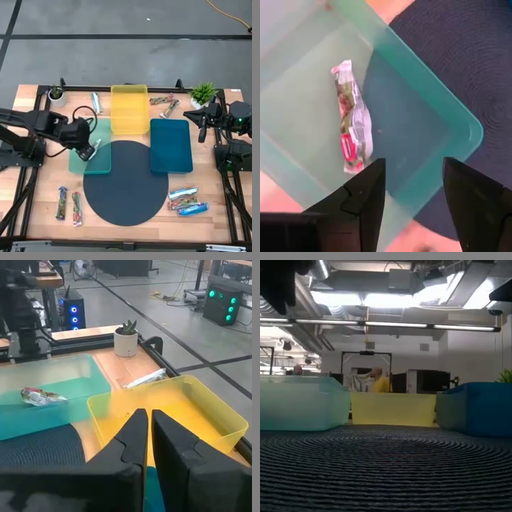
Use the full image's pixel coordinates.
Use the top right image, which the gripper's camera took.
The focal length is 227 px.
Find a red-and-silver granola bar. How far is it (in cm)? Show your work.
Pixel: (351, 115)
Endpoints: (340, 118), (369, 114)
Apparent size = √((369 - 340)² + (118 - 114)²) = 29 px
Real size ≈ 3.4 cm
Depth = focal length × real size / apparent size = 227 × 3.4 / 29 = 26.6 cm
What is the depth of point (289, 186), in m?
0.262
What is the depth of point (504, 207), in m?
0.060
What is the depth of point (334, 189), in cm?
28.4
